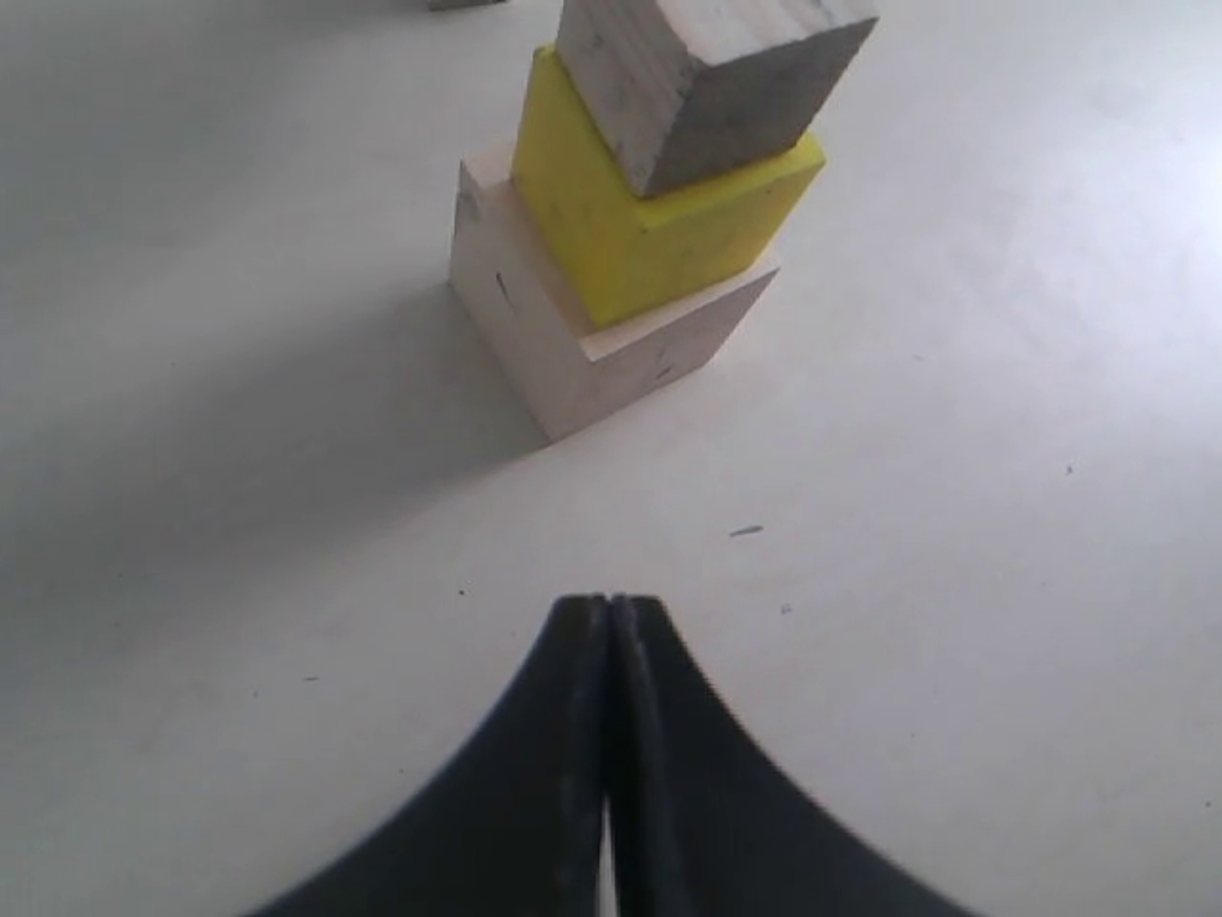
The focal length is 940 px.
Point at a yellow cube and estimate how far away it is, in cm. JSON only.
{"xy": [631, 253], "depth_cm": 24.8}
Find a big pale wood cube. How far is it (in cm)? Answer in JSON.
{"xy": [697, 90], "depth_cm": 20.3}
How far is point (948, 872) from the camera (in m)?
0.327
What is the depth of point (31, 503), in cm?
31.6
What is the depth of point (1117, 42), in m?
0.508
